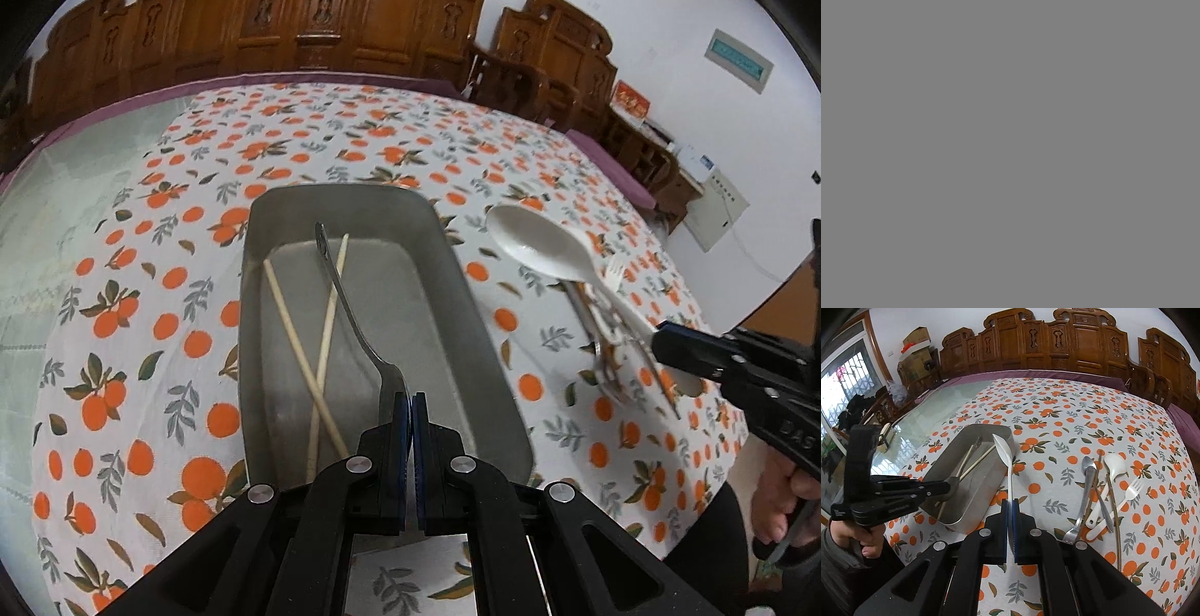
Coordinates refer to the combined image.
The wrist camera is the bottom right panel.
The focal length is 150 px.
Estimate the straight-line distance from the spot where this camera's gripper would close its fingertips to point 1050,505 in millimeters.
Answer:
112

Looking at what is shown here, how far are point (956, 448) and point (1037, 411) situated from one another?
0.246m

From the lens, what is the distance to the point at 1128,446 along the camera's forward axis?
0.824 feet

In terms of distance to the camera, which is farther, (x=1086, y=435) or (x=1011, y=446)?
(x=1086, y=435)

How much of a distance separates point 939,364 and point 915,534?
211.5cm

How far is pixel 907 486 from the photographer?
0.573 ft

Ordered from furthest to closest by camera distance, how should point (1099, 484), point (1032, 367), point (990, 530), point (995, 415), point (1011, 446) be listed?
point (1032, 367), point (995, 415), point (1011, 446), point (1099, 484), point (990, 530)

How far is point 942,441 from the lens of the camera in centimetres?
39.3

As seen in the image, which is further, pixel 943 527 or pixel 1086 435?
pixel 1086 435

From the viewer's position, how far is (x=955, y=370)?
1.435 metres

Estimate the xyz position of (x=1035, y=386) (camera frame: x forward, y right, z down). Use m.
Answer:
(0.518, 0.105, -0.331)

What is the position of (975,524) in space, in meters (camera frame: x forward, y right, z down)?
(0.209, -0.053, 0.086)

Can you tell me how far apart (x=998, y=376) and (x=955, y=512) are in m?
1.164

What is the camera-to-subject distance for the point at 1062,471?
25.3 cm

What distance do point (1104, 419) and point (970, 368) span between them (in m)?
1.584

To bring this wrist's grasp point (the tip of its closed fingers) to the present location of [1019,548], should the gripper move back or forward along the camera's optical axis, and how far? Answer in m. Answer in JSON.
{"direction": "back", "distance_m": 0.057}

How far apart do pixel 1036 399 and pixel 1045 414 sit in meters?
0.098

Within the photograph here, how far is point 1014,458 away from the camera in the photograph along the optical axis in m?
0.293

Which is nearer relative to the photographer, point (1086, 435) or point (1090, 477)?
point (1090, 477)

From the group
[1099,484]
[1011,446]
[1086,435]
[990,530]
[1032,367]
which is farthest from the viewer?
[1032,367]

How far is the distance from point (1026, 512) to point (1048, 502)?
0.123 feet

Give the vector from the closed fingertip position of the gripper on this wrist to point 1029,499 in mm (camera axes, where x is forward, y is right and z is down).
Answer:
(104, 30, 16)

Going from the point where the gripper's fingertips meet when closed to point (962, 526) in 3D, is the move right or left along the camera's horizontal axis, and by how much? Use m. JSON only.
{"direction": "left", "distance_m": 0.067}

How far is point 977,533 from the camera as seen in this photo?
77mm

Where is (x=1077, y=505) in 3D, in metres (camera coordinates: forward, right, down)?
(0.207, 0.108, 0.059)

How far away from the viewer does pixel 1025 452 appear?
0.298 m

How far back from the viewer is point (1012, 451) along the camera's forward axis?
279 mm
